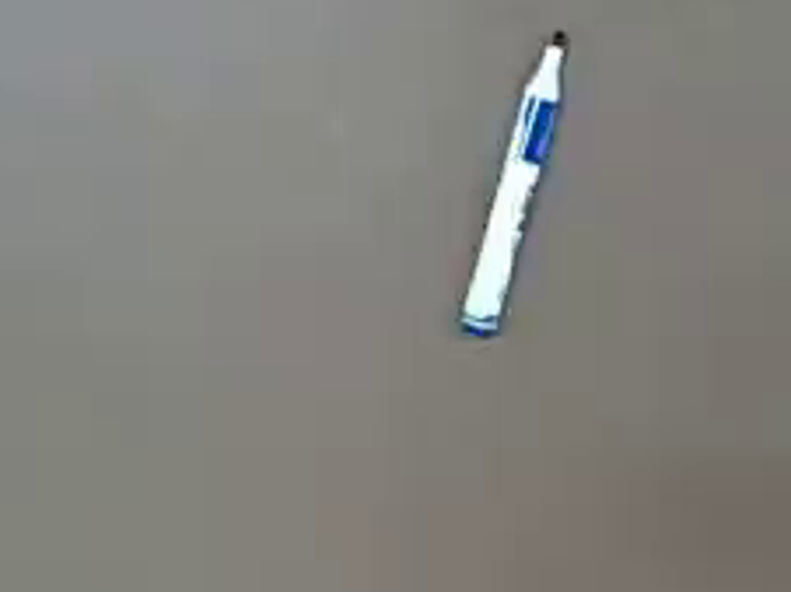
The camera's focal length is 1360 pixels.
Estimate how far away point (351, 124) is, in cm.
60.2
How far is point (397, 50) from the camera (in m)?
0.598
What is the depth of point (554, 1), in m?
0.592
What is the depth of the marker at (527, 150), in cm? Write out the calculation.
Physical size ≈ 13.6 cm
Edges: (476, 333), (561, 33)
Apparent size = √((561 − 476)² + (333 − 33)²) = 312 px
Distance = focal length × physical size ÷ apparent size = 1360 × 13.6 ÷ 312 = 59.3 cm
